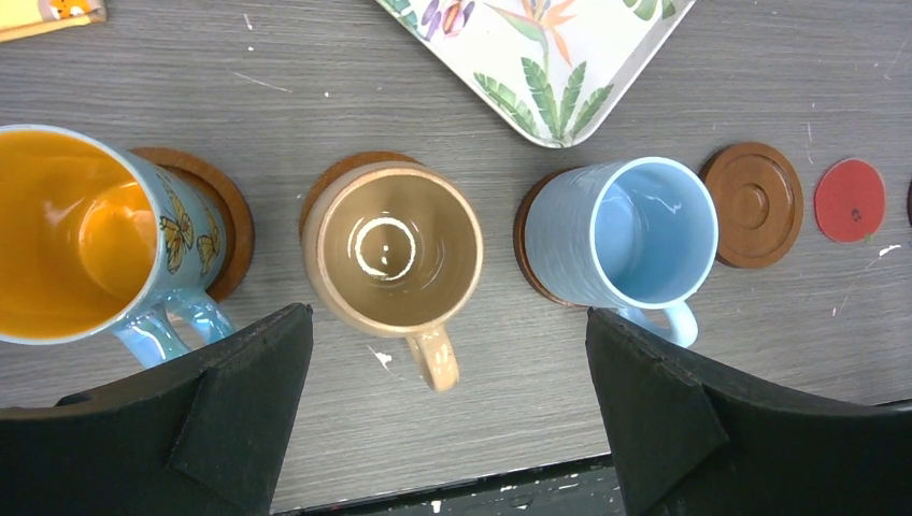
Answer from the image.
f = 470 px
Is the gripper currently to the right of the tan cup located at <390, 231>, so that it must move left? yep
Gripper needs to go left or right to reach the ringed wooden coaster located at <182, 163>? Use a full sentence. The ringed wooden coaster located at <182, 163> is positioned to the gripper's left.
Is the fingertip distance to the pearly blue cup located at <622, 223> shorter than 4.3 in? nope
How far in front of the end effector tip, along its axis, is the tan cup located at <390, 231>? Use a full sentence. The remaining forward travel before the fingers are even with the tan cup located at <390, 231> is 13.4 cm.
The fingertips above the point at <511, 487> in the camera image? Yep.
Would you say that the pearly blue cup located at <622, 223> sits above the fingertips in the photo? Yep.
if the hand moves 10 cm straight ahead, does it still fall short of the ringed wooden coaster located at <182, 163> yep
